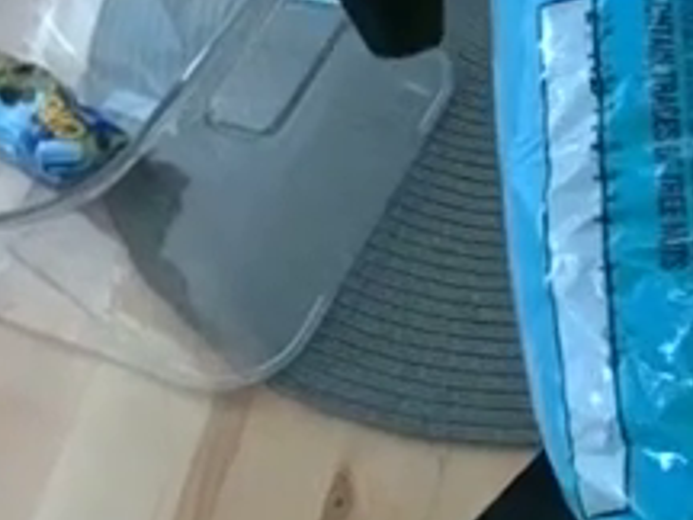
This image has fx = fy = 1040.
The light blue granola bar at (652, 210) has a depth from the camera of 0.08 meters.
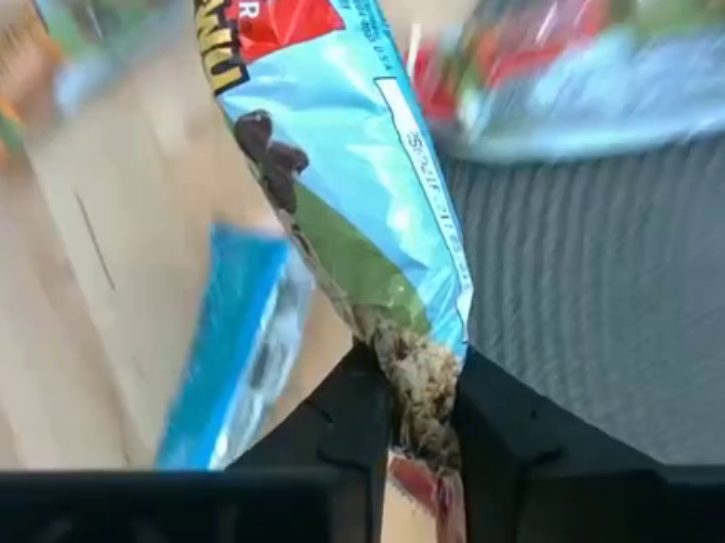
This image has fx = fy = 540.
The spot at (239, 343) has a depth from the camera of 0.15 meters.
